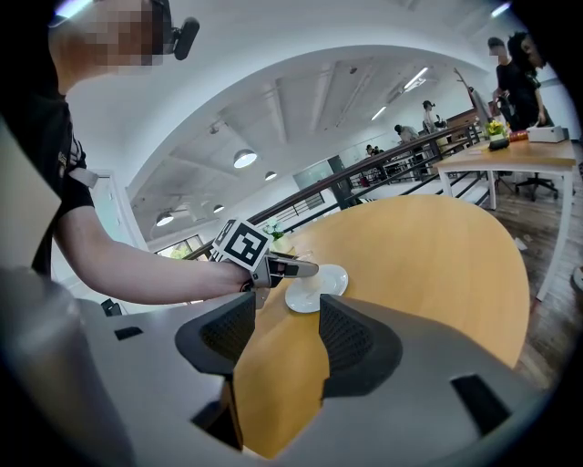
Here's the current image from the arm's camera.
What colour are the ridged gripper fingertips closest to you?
They are black.
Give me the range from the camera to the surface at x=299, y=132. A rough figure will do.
about 5.6 metres
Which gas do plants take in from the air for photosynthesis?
Plants take in carbon dioxide.
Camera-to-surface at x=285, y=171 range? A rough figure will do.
about 6.4 metres
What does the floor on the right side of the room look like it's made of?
It looks like wood or wood-effect planks.
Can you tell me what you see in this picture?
A person with a blurred face and a black-and-white marker cube at their wrist reaches towards a small pale dish on a rounded table, with railings, another table and other people in the background of a bright indoor space.
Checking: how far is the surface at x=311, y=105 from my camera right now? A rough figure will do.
about 3.8 metres
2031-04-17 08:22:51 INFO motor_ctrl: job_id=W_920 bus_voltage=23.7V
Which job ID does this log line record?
The job ID is W_920.
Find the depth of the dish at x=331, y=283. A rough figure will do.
about 0.3 metres
